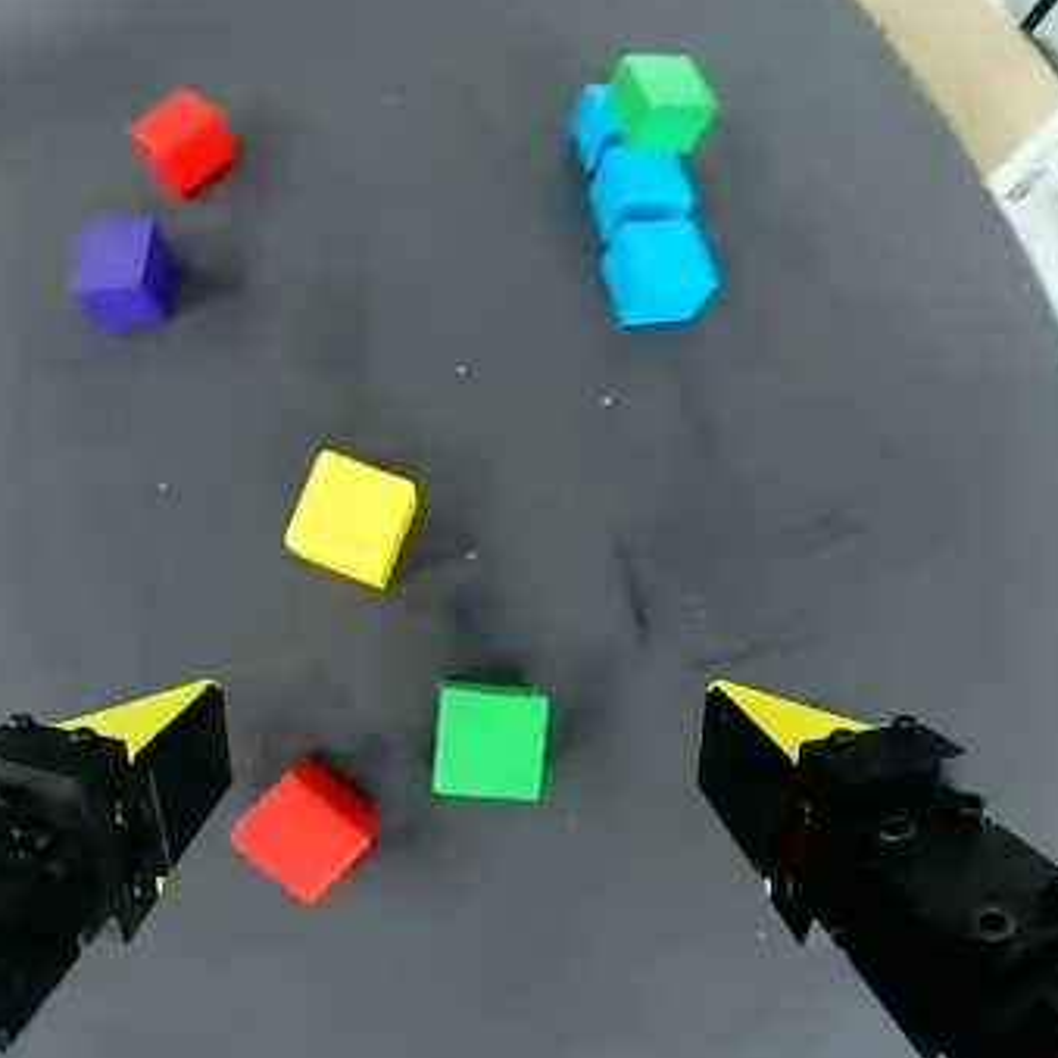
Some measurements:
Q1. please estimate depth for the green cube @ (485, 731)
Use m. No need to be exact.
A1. Roughly 0.17 m.

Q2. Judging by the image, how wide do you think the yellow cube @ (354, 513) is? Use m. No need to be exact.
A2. That'd be about 0.03 m.

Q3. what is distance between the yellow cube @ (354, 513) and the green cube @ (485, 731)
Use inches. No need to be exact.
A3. I get 3 in.

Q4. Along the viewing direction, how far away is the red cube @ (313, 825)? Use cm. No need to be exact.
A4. Maybe 16 cm.

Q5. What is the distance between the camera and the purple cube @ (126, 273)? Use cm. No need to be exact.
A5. The camera is 20 cm from the purple cube @ (126, 273).

